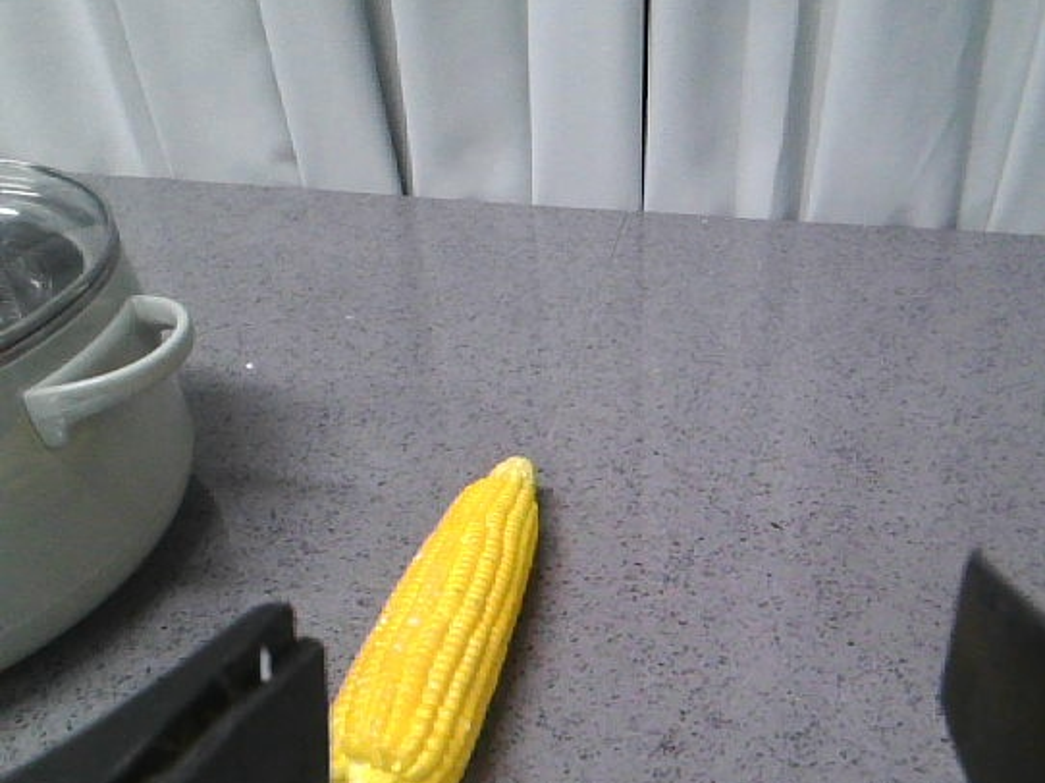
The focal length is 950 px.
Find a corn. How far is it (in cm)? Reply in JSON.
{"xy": [446, 639], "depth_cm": 34.2}
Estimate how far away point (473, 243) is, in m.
0.708
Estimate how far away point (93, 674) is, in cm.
38.5
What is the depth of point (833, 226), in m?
0.733
